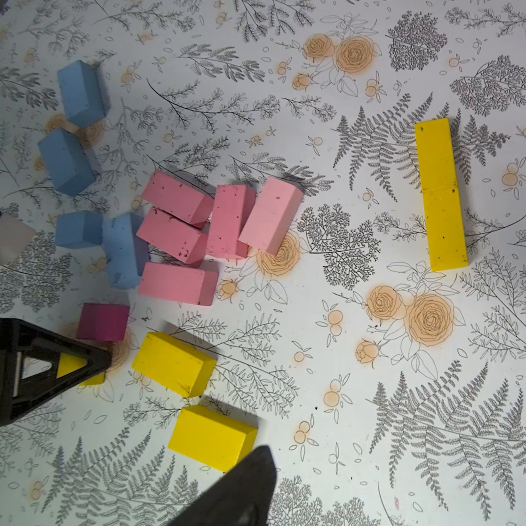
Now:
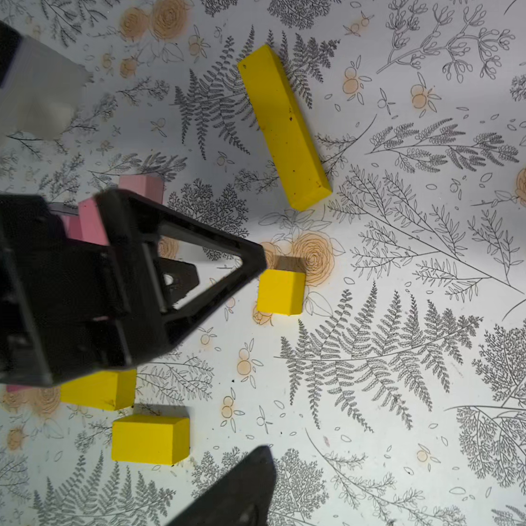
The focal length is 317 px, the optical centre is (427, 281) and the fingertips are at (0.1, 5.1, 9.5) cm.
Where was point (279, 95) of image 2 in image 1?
[448, 166]
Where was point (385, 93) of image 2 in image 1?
out of view
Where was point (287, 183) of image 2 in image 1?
[434, 246]
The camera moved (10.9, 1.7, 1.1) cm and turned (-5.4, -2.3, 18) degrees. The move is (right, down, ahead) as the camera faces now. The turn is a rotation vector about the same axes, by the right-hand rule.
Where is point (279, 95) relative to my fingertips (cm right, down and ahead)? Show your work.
Same point in image 1: (448, 166)
Lens distortion: small
With the camera's turn undone = (448, 166) rotated by (5.4, 2.3, -18) degrees = (419, 128)
Shift in x = 419 - 279 = 140 px
Pixels from centre = 419 - 427 = -8 px
Depth = (focal length * move right - pixels from centre * move ahead) / shift = (317 * 10.9 - (-8) * 1.1) / 140 = (3455.3 - (-8.8)) / 140 = 3464.1 / 140 = 24.7 cm
Right of the camera ~ -11.6 cm
Down from the camera ~ -13.5 cm
From the fingertips = (right, down, depth) - fingertips = (-11.6, -13.5, 24.7) - (0.1, 5.1, 9.5) = (-11.7, -18.6, 15.2) cm
If I closed now, would that point be between the fingertips? no
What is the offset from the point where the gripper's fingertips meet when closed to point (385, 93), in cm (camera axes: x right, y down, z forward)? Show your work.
Same point in image 1: out of view, so can't triangulate
Depth ~ 24.2 cm
Right of the camera ~ -3.3 cm
Down from the camera ~ -13.4 cm
From the fingertips = (right, down, depth) - fingertips = (-3.3, -13.4, 24.2) - (0.1, 5.1, 9.5) = (-3.4, -18.5, 14.7) cm
If I closed now, would that point be between the fingertips? no
